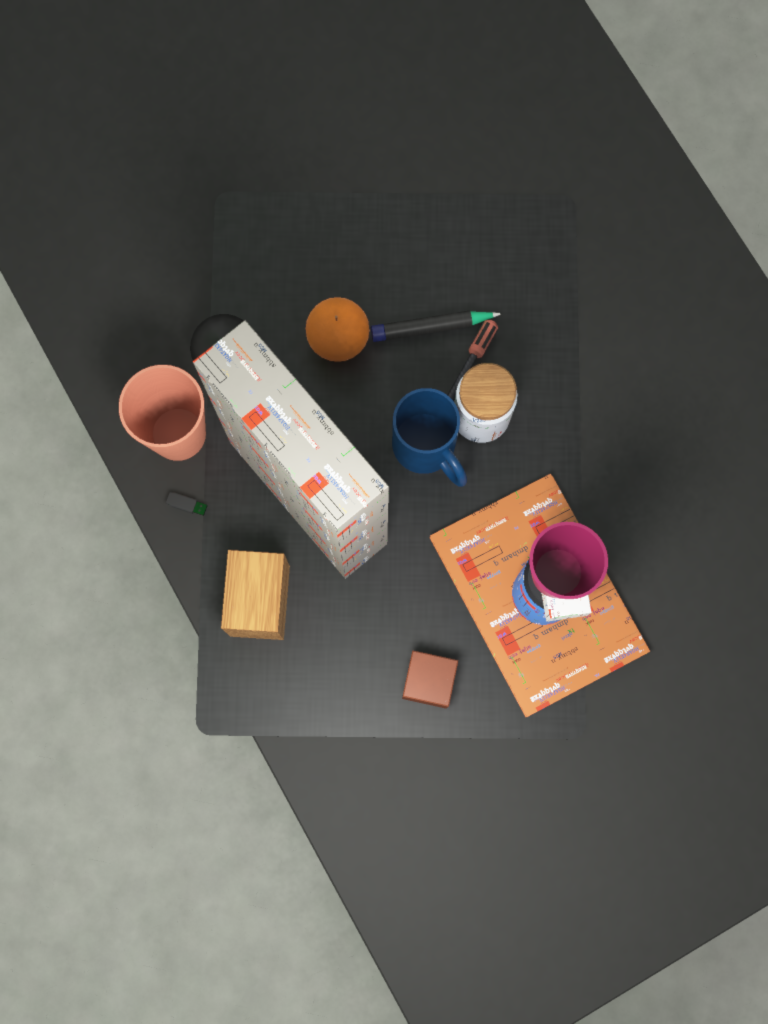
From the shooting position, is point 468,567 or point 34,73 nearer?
point 468,567

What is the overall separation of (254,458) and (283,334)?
0.21 meters

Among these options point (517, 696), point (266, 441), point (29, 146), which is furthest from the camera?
point (29, 146)

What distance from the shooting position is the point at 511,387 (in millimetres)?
1349

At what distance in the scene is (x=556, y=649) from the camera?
138.9 centimetres

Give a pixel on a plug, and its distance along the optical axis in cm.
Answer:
(186,503), 142.1 cm

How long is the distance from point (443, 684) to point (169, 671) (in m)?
1.06

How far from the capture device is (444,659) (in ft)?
4.43

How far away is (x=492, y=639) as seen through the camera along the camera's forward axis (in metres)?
1.39

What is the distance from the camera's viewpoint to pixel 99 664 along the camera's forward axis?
230.7 cm

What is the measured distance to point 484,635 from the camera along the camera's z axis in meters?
1.39

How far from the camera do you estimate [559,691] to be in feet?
4.53

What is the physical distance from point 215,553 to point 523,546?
33.0cm

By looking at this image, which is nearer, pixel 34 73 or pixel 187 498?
pixel 187 498

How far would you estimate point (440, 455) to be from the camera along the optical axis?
1.37 m

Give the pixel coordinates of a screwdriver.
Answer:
(476, 350)

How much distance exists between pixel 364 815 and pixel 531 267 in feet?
2.06

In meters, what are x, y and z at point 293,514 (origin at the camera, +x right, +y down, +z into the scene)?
(-0.096, 0.003, 1.396)

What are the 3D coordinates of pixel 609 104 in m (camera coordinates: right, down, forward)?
(0.259, -0.469, 1.521)
